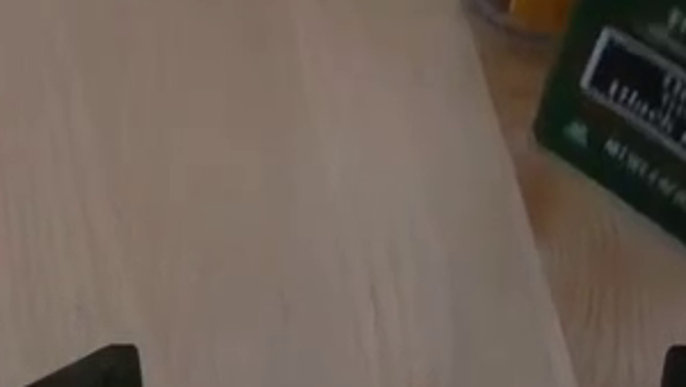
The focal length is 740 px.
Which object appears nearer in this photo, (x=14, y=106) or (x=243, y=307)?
(x=243, y=307)

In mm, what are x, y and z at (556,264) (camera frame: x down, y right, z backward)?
(16, 47, -162)

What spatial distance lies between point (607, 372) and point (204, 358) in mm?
87

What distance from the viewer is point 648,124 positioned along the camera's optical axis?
136mm

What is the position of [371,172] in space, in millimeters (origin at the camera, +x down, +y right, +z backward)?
(-4, 7, -174)

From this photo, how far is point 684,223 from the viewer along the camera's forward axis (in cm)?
15.1

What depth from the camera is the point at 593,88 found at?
0.141 m

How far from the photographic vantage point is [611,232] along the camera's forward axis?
0.164 metres

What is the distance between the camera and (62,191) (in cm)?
18.1

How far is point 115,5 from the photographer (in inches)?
7.80

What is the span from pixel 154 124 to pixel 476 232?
83 mm

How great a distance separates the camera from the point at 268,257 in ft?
0.557

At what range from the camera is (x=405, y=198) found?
0.171 m

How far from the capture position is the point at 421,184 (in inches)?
6.77

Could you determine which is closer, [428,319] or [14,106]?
[428,319]

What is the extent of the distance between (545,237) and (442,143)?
3.2 cm

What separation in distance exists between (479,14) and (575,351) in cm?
8.3

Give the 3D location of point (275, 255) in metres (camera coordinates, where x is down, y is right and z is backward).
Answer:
(0.014, -0.015, -0.170)

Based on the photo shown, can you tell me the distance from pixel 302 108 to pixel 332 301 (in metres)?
0.048

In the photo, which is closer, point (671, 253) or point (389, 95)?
point (671, 253)

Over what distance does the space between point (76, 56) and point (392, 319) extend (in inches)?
4.20
